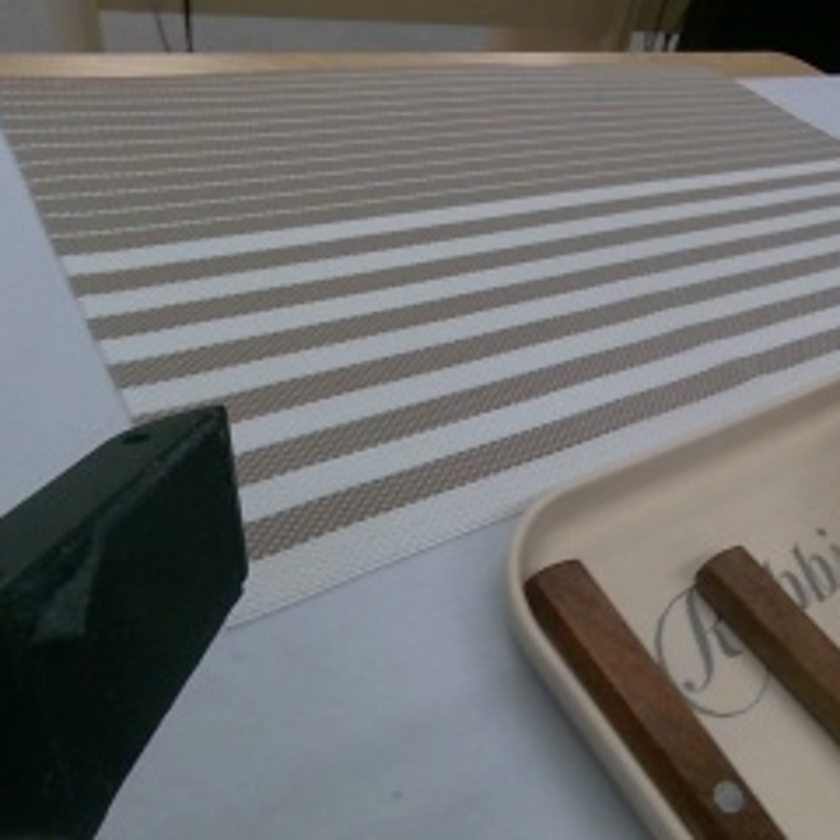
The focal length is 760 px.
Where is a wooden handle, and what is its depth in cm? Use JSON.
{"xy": [631, 691], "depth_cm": 16.1}
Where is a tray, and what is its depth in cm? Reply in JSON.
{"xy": [810, 481], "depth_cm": 24.1}
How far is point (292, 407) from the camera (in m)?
0.220
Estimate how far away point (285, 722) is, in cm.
15.6
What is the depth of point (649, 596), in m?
0.195
